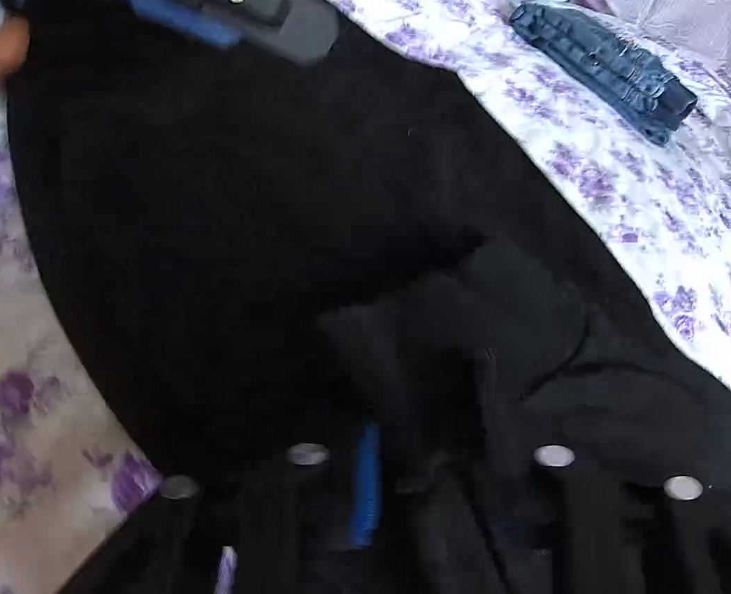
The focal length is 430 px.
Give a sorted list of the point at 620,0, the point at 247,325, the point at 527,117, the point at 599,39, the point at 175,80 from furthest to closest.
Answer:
the point at 620,0 → the point at 599,39 → the point at 527,117 → the point at 175,80 → the point at 247,325

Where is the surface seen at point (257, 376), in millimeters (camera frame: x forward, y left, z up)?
(119, 31, -23)

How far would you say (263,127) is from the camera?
173 mm

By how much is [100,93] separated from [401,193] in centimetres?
14.9

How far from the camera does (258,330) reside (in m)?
0.127

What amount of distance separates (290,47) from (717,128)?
0.682 meters

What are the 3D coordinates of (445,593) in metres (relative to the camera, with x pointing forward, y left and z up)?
(0.093, -0.018, -0.079)

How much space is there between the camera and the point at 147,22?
18.2 cm

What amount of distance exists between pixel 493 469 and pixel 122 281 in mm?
116

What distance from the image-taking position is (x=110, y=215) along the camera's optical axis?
0.130m

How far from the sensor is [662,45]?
49.7 centimetres

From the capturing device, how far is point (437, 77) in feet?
0.775

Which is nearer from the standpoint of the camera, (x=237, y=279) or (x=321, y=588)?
(x=321, y=588)

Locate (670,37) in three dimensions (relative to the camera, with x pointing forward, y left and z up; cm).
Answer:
(52.0, -52.8, 46.2)

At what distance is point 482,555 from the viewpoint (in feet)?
0.327

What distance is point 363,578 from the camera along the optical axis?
0.093 meters

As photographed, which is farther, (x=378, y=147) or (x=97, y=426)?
(x=378, y=147)

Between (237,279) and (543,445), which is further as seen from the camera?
(237,279)

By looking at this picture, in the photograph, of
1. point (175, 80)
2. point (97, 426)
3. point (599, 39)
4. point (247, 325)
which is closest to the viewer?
point (97, 426)

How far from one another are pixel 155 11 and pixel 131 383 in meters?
0.138

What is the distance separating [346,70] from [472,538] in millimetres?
224

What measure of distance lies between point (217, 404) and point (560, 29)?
20.30 inches

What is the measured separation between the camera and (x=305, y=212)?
0.156m
